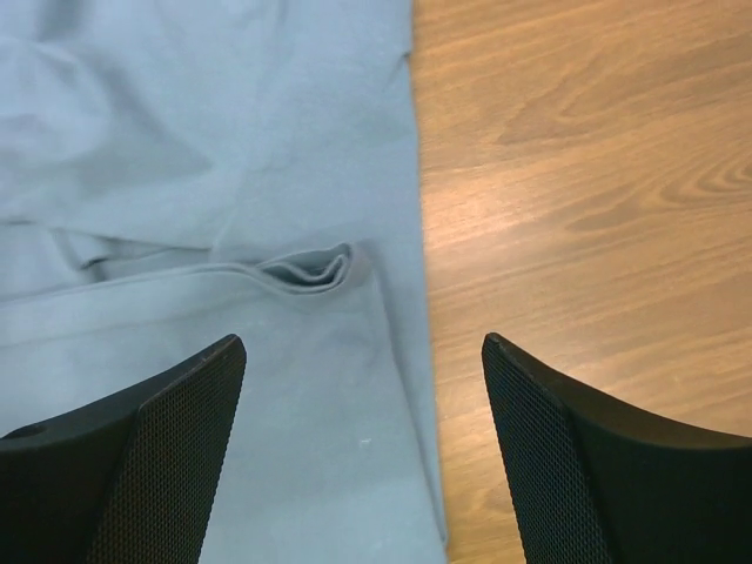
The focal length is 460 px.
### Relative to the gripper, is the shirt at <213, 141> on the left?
yes

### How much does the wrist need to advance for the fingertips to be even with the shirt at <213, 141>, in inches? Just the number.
5.8

